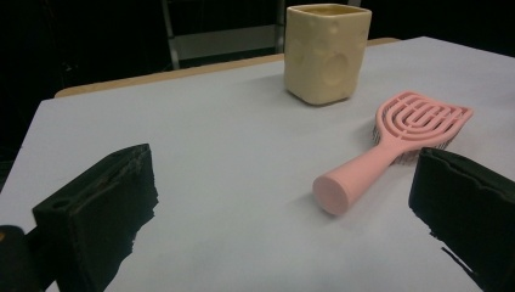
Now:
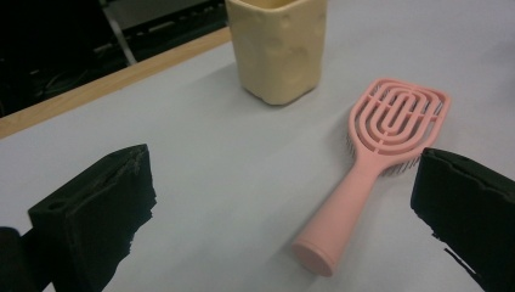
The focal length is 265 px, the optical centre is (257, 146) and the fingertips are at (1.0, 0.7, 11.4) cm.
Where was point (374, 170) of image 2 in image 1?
[396, 149]
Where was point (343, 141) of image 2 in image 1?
[369, 136]
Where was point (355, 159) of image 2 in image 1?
[379, 142]
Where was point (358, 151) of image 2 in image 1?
[383, 135]
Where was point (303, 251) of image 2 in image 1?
[324, 182]
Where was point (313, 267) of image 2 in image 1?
[331, 202]
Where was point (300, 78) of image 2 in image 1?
[338, 82]
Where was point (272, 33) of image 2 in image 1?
[321, 36]
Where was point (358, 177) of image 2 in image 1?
[380, 150]
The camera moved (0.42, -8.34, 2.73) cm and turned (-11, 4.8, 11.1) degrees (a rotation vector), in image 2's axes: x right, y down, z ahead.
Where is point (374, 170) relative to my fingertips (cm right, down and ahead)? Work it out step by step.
Match in image 1: (396, 149)
Lens distortion: small
Corrected for the turn = (396, 149) rotated by (11, -4.8, -11.1) degrees = (365, 74)
Disparity in y = 74 - 170 = -96 px
Pixels from centre = 74 - 146 = -72 px
Depth = (focal length · move down - pixels from centre · move ahead) / disparity = (265 · (-8.34) - (-72) · 2.73) / (-96) = (-2210.1 - (-196.56)) / (-96) = -2013.54 / (-96) = 21.0 cm
Right of the camera = (x - centre x) · depth / focal length = (374 - 257) · 21.0 / 265 = 9.3 cm
Down from the camera = (y - centre y) · depth / focal length = (170 - 146) · 21.0 / 265 = 1.9 cm
Offset = (right, down, depth) - fingertips = (9.3, 1.9, 21.0) - (1.0, 0.7, 11.4) = (8.3, 1.2, 9.6) cm
Between the fingers? no
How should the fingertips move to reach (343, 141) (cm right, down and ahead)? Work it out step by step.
Match in image 1: (369, 136)
Lens distortion: small
Corrected for the turn = (369, 136) rotated by (11, -4.8, -11.1) degrees = (338, 66)
Disparity in y = 66 - 141 = -75 px
Pixels from centre = 66 - 146 = -80 px
Depth = (focal length · move down - pixels from centre · move ahead) / disparity = (265 · (-8.34) - (-80) · 2.73) / (-75) = (-2210.1 - (-218.4)) / (-75) = -1991.7 / (-75) = 26.6 cm
Right of the camera = (x - centre x) · depth / focal length = (343 - 257) · 26.6 / 265 = 8.6 cm
Down from the camera = (y - centre y) · depth / focal length = (141 - 146) · 26.6 / 265 = -0.5 cm
Offset = (right, down, depth) - fingertips = (8.6, -0.5, 26.6) - (1.0, 0.7, 11.4) = (7.6, -1.2, 15.2) cm
Between the fingers? no
